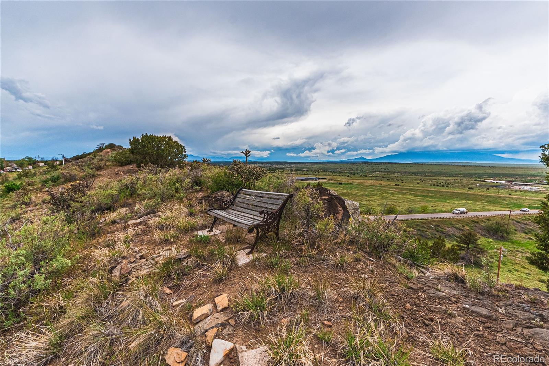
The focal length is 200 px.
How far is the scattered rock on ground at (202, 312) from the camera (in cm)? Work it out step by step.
Endpoints: (192, 318), (213, 307)
Real size ≈ 31.7 cm
Size in the image = √((213 - 192)² + (318 - 307)²) = 24 px
Depth = focal length · real size / size in the image = 200 · 31.7 / 24 = 264.2 cm
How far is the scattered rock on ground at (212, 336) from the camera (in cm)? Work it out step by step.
Endpoints: (216, 327), (207, 345)
Real size ≈ 24.1 cm
Size in the image = √((216 - 207)² + (345 - 327)²) = 20 px
Depth = focal length · real size / size in the image = 200 · 24.1 / 20 = 241.0 cm
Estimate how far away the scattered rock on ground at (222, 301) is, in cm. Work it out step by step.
Endpoints: (220, 295), (224, 309)
Real size ≈ 20.6 cm
Size in the image = √((224 - 220)² + (309 - 295)²) = 15 px
Depth = focal length · real size / size in the image = 200 · 20.6 / 15 = 274.7 cm
